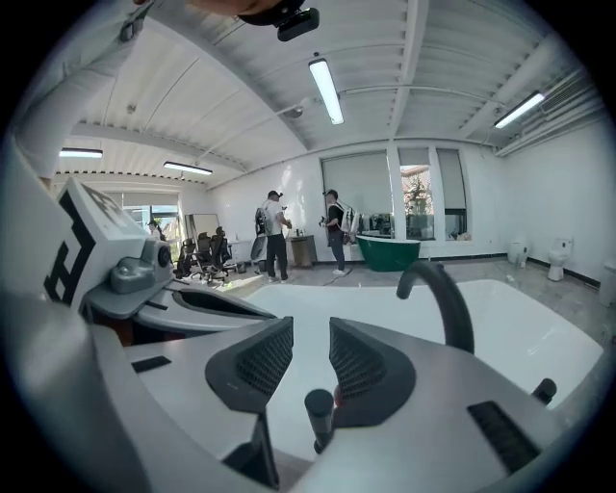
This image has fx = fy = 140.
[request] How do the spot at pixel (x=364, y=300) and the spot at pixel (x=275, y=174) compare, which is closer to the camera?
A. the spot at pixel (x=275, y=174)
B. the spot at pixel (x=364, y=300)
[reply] B
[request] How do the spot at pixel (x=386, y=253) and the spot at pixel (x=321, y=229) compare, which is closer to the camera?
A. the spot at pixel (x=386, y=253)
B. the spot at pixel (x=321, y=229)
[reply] A
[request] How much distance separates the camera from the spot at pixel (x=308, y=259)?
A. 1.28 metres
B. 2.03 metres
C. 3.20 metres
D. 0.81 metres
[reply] C
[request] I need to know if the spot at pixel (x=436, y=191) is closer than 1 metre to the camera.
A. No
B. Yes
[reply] A
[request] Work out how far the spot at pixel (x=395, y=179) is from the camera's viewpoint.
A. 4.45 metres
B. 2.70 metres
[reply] B
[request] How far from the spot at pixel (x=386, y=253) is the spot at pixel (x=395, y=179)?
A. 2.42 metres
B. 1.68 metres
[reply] B
